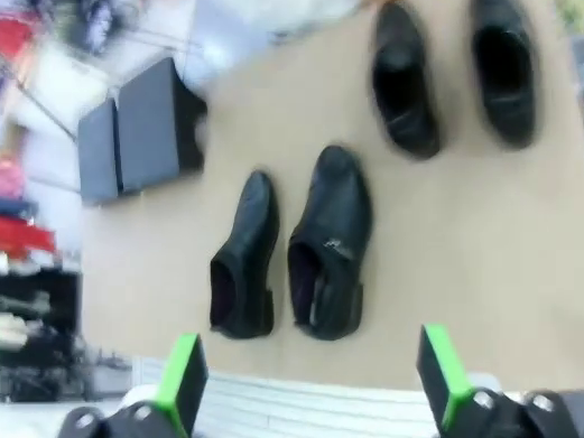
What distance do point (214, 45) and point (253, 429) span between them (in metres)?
2.35

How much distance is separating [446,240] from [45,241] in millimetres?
2105

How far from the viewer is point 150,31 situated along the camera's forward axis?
324.3 cm

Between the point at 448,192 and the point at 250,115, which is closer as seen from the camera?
the point at 448,192

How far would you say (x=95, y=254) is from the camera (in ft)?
3.38

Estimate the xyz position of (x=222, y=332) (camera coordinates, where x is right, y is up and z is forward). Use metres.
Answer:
(-0.103, -0.167, 0.580)

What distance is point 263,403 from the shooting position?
2.543ft

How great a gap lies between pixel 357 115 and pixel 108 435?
1.873 ft

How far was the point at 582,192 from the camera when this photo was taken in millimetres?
388

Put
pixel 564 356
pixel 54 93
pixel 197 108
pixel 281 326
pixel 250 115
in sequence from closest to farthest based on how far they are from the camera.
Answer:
pixel 564 356 < pixel 281 326 < pixel 250 115 < pixel 197 108 < pixel 54 93

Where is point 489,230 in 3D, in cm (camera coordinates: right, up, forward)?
(23.8, -1.3, 45.3)

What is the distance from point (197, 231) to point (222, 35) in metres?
2.07

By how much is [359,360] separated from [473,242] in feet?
0.72

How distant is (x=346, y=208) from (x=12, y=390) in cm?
353.8

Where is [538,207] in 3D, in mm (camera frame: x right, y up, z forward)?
(290, 14, 419)

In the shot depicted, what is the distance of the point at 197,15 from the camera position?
108.54 inches

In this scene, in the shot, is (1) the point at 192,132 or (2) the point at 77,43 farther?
(2) the point at 77,43

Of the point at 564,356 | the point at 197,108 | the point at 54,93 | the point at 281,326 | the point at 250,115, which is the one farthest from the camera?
the point at 54,93

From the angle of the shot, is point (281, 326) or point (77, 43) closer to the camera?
point (281, 326)

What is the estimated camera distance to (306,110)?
2.171 feet

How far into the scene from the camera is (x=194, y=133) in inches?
31.18

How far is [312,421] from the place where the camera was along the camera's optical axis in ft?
2.29

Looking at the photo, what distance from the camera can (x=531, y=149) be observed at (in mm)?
435
